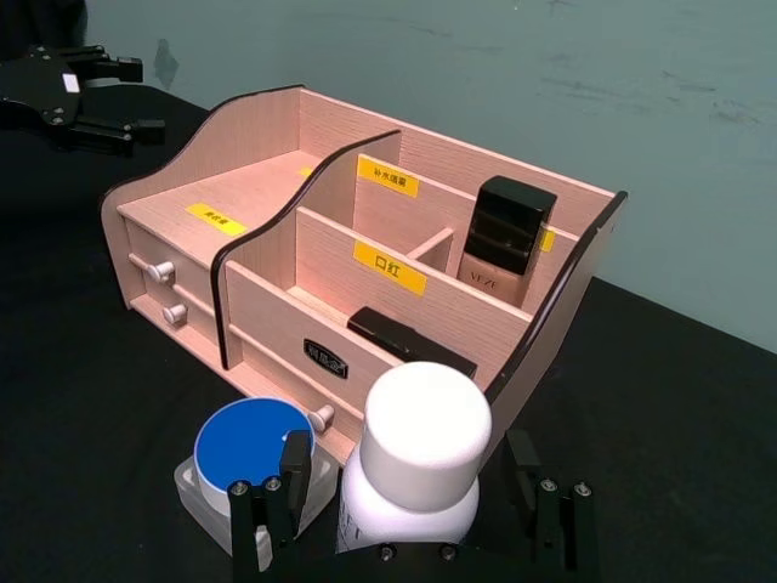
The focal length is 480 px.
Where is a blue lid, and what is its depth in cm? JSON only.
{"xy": [238, 446], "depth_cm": 21.8}
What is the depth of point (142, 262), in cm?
33.4
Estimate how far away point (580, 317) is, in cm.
41.5
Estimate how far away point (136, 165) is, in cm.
56.1
